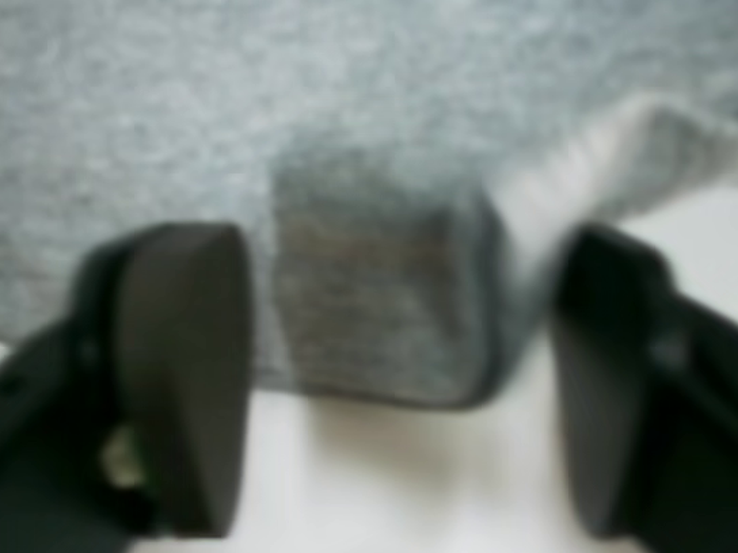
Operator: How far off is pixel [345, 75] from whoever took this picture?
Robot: 11.6 centimetres
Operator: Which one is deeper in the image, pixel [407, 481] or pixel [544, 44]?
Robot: pixel [407, 481]
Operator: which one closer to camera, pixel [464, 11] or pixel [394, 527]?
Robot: pixel [464, 11]
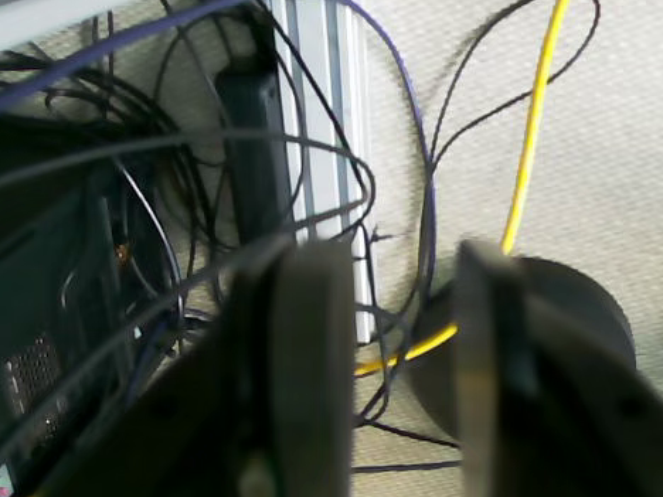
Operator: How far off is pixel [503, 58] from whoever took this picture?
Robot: 62.6 centimetres
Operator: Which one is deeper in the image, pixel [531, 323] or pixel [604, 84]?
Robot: pixel [604, 84]
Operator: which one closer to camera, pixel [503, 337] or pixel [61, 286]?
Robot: pixel [503, 337]
